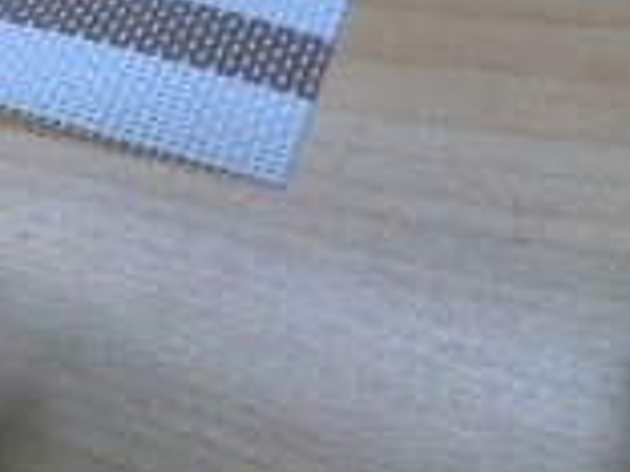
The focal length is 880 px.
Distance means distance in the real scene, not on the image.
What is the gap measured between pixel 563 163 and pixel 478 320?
2.7cm

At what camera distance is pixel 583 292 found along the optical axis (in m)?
0.112

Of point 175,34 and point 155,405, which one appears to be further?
point 175,34

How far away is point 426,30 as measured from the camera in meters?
0.131

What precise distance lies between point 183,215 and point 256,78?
0.024 meters

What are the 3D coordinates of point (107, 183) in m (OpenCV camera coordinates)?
(-0.028, -0.007, 0.116)

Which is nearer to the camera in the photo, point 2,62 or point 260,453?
point 260,453

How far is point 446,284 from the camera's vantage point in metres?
0.112

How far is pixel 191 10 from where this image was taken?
5.15 inches

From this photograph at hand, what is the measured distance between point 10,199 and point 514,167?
2.67 inches

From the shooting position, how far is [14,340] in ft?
0.346

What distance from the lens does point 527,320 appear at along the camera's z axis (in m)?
0.110

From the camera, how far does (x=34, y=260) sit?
0.363 ft

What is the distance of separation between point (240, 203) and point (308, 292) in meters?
0.015

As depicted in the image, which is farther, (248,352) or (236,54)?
(236,54)

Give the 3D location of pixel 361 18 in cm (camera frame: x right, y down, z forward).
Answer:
(0.7, -3.3, 13.2)

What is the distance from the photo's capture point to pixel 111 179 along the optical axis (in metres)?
0.117

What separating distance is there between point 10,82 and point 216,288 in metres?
0.044

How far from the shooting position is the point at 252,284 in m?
0.110

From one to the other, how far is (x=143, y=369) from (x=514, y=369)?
0.146 feet

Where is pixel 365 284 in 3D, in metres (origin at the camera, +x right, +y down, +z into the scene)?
(0.006, 0.006, 0.111)
